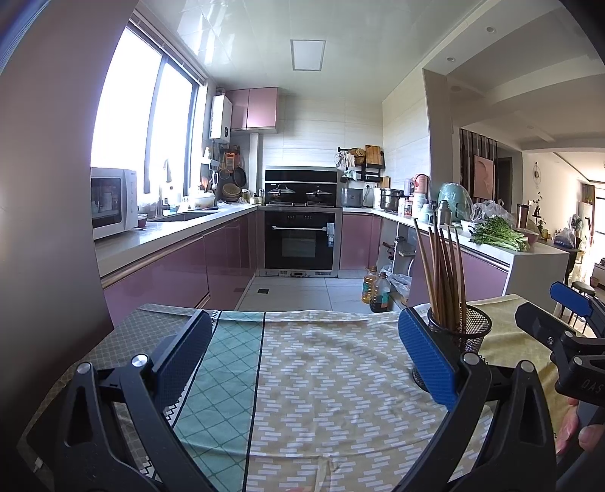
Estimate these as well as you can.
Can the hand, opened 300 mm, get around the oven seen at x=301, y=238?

no

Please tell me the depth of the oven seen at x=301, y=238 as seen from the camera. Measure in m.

2.515 m from the camera.

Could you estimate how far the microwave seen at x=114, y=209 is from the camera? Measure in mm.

629 mm or so.

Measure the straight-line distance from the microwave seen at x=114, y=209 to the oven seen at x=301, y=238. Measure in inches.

Straight line: 78.7 in.

